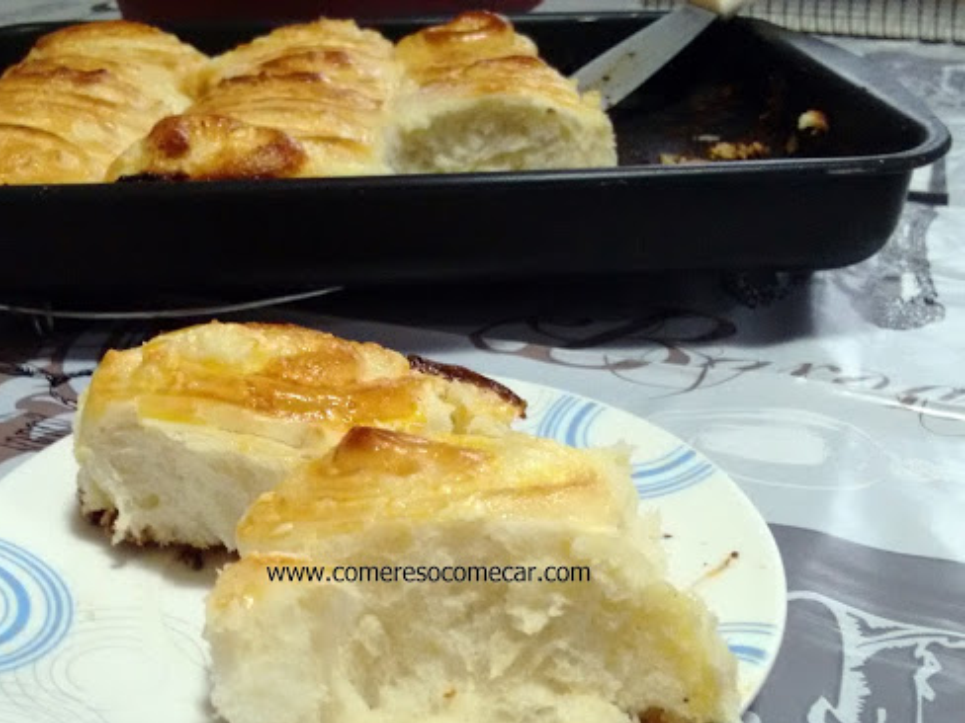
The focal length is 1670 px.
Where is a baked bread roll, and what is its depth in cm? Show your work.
Location: (459, 627)
Opposite edges: (206, 615), (712, 619)
Span in the image = sqrt((712 - 206)^2 + (619 - 615)^2) = 506 px
Actual span ≈ 10.3 cm
Distance from the camera = focal length * actual span / span in the image = 1670 * 10.3 / 506 = 34.0 cm
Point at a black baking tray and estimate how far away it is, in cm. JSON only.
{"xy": [368, 210], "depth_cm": 49.4}
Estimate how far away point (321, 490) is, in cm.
34.9
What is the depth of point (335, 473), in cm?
35.1
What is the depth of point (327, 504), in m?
0.35
